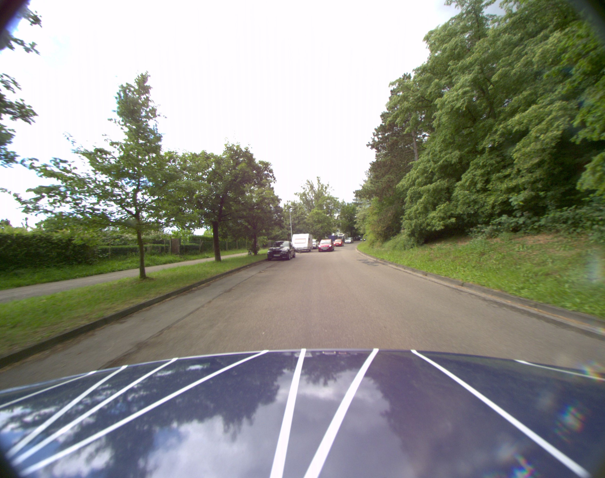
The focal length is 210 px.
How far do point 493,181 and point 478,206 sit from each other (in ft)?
3.83

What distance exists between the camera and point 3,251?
10.2 meters

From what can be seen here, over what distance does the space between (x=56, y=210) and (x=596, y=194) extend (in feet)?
44.0

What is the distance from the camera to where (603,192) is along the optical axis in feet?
15.4

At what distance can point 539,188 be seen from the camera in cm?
781

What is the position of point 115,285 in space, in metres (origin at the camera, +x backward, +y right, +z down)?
(-9.06, -7.90, 1.96)

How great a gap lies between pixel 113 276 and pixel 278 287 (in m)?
11.7

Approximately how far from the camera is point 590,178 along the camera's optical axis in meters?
4.42

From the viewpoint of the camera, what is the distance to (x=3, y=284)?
31.2 feet

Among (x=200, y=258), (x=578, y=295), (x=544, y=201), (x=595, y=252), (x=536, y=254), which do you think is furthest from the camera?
(x=200, y=258)

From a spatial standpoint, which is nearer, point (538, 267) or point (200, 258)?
point (538, 267)

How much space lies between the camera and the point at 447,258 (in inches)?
396

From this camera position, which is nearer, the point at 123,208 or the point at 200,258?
the point at 123,208

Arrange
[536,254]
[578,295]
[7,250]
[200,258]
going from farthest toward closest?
[200,258], [7,250], [536,254], [578,295]

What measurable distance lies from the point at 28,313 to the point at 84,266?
35.9ft

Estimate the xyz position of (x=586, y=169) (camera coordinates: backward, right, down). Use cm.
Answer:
(-641, 852, -208)

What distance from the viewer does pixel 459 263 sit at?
889cm

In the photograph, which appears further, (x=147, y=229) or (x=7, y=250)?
(x=7, y=250)

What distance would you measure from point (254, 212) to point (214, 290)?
401 inches

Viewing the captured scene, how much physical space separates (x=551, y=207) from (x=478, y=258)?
8.88ft

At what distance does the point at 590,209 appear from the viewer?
6.10 m

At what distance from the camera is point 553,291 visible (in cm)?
507

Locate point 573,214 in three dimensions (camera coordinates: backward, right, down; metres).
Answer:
(-7.45, 9.49, -0.87)
